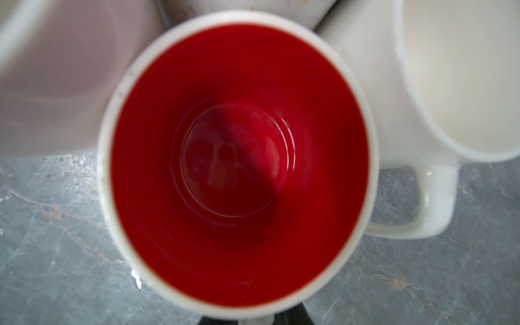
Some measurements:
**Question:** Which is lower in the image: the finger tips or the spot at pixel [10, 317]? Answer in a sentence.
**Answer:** In the image, the spot at pixel [10, 317] appears lower than the finger tips.

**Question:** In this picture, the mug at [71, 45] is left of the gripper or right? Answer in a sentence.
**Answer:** For the mug at [71, 45], it's left.

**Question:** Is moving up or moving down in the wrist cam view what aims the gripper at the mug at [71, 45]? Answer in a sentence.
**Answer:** The answer is up.

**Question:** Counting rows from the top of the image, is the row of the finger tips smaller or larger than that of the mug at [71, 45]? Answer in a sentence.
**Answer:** The row number is larger for the finger tips.

